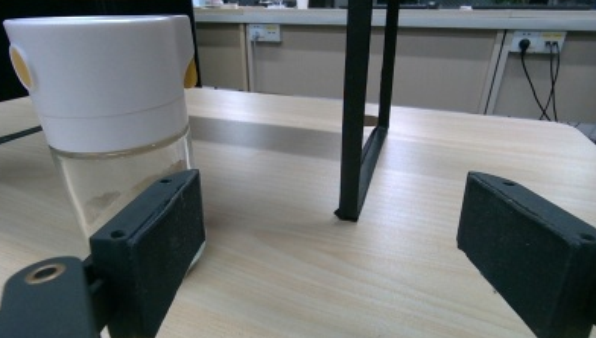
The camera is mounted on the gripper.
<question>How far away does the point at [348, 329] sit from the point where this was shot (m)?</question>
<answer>0.142 metres</answer>
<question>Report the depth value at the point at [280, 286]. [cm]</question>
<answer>16.4 centimetres</answer>
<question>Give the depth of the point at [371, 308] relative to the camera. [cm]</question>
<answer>15.2 centimetres</answer>
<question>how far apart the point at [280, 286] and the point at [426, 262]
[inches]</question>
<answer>3.2 inches</answer>
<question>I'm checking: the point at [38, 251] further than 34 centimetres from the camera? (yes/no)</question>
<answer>no</answer>
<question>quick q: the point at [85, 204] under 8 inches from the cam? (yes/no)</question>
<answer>yes</answer>
